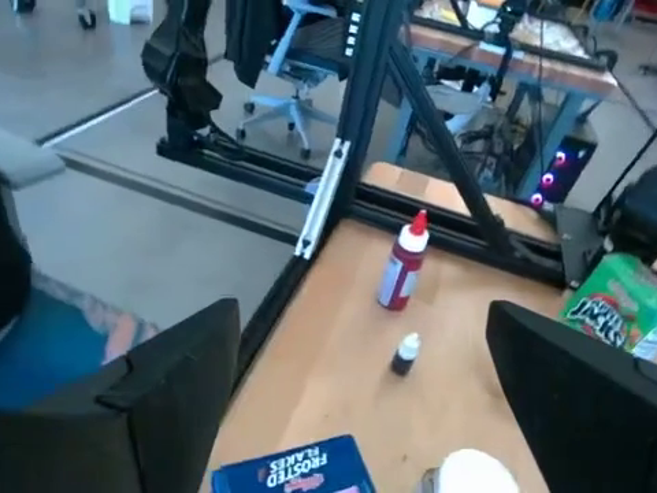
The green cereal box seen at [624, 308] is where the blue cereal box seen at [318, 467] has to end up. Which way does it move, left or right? Right
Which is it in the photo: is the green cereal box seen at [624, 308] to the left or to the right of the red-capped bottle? Right
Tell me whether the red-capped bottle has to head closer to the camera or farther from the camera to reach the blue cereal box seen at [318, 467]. Closer
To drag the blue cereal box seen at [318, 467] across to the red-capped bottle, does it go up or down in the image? Up
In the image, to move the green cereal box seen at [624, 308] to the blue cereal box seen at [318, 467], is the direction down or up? Down
